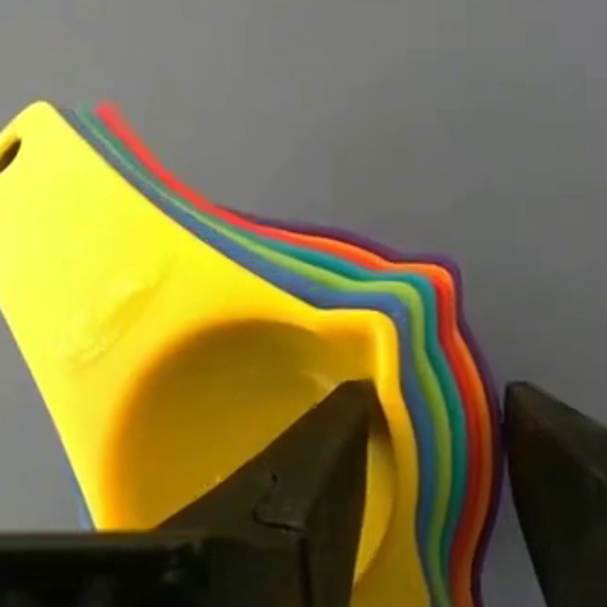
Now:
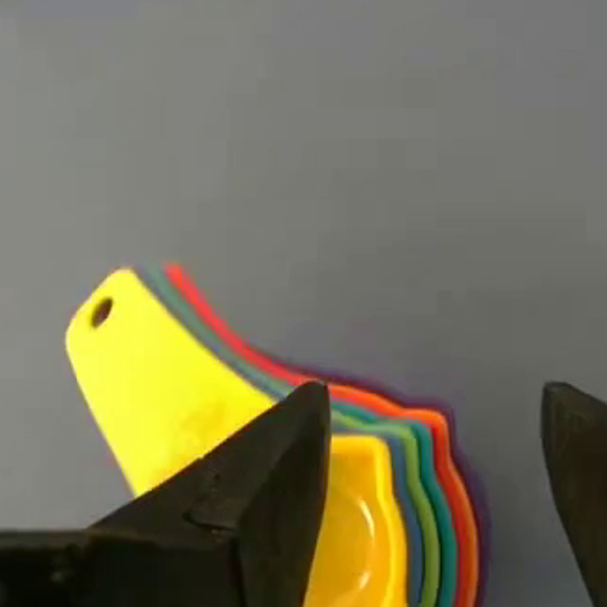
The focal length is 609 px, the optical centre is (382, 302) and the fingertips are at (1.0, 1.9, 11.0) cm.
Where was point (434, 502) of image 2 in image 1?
[442, 379]
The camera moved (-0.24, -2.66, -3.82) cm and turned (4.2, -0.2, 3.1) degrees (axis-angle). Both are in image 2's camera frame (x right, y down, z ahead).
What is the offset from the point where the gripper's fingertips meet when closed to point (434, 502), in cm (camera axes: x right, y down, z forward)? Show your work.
In image 1: (442, 379)
Lens distortion: small
With the camera's turn undone = (442, 379) rotated by (-4.2, 0.2, -3.1) degrees = (450, 421)
Shift in y = 421 - 502 = -81 px
Pixels from centre = 421 - 302 = 119 px
Depth = (focal length · move down - pixels from centre · move ahead) / shift = (609 · (-2.66) - 119 · (-3.82)) / (-81) = (-1619.94 - (-454.58)) / (-81) = -1165.36 / (-81) = 14.4 cm
Right of the camera = (x - centre x) · depth / focal length = (434 - 382) · 14.4 / 609 = 1.2 cm
Down from the camera = (y - centre y) · depth / focal length = (502 - 302) · 14.4 / 609 = 4.7 cm
From the fingertips = (right, down, depth) - fingertips = (1.2, 4.7, 14.4) - (1.0, 1.9, 11.0) = (0.2, 2.8, 3.4) cm
Is that point where the fingertips would close? no
